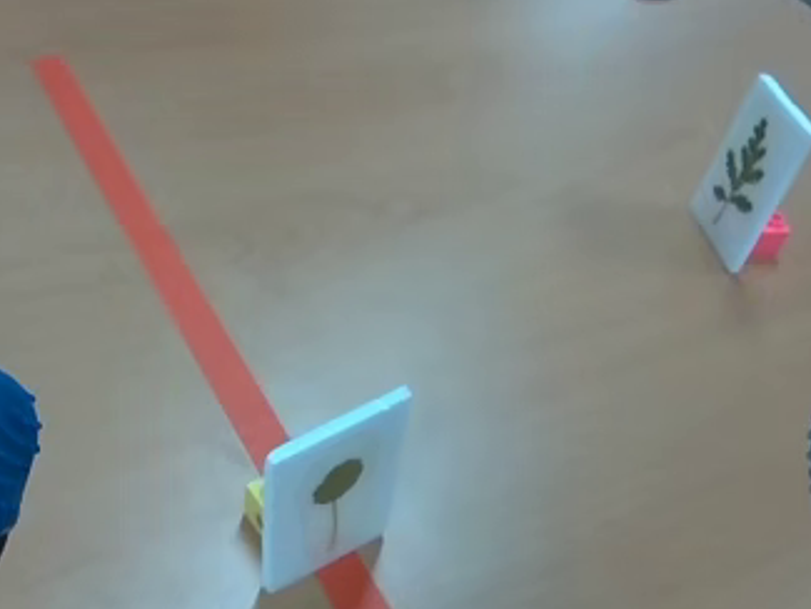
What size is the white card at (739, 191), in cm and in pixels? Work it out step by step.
True size ≈ 8.7 cm
Endpoints: (711, 243), (790, 101)
Apparent size = √((790 - 711)² + (243 - 101)²) = 162 px
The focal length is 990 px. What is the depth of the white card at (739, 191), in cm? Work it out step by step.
Depth = focal length · true size / apparent size = 990 · 8.7 / 162 = 53.2 cm
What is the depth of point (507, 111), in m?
0.584
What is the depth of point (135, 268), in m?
0.463
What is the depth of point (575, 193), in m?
0.545
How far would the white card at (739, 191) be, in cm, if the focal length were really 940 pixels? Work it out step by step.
Depth = focal length · true size / apparent size = 940 · 8.7 / 162 = 50.5 cm
